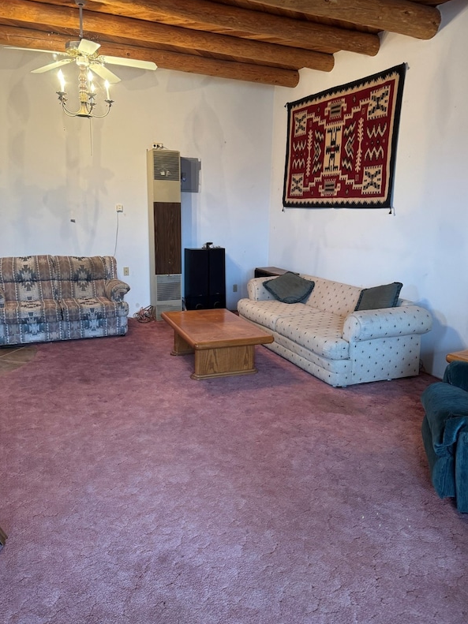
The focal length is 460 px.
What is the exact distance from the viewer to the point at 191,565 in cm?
182

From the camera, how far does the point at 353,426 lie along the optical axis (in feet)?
9.84

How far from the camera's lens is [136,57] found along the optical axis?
4865 mm

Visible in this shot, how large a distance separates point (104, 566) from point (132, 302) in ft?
13.7

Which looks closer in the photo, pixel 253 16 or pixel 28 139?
pixel 253 16

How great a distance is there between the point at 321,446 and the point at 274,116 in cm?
471

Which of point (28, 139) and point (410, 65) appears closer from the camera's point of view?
point (410, 65)

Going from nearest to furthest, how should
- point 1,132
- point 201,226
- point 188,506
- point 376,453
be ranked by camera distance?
point 188,506 < point 376,453 < point 1,132 < point 201,226

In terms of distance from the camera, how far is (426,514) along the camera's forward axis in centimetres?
216

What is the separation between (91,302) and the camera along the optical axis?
4.82 m

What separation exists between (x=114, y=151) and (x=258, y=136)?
75.2 inches

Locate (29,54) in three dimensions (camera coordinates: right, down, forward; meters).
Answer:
(-2.16, -2.72, 4.80)

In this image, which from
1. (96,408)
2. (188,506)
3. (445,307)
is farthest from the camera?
(445,307)

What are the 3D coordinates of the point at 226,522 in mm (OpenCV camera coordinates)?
(-32, 942, 2069)

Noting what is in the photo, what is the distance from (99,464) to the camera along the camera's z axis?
2499 mm

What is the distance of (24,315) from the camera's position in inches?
174

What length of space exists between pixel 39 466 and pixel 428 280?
3207 millimetres

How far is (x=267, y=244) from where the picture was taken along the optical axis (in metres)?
6.36

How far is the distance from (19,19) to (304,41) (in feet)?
8.04

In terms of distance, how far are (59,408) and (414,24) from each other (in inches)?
153

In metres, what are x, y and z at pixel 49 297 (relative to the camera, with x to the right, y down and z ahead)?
(-1.99, -0.16, 4.94)

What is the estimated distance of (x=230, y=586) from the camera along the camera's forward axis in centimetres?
172

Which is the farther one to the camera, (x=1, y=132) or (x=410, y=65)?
(x=1, y=132)
